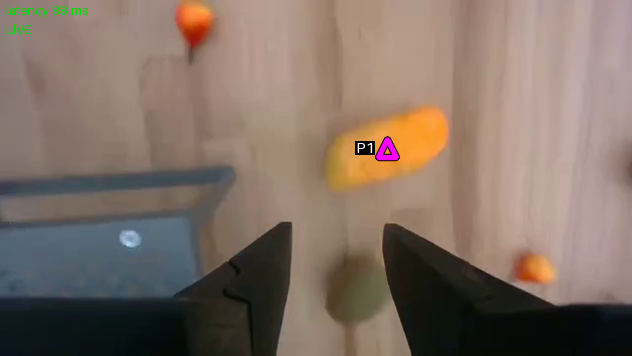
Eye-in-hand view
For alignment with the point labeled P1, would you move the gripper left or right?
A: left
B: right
B: right
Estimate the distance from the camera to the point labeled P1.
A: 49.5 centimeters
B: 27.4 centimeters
B: 27.4 centimeters
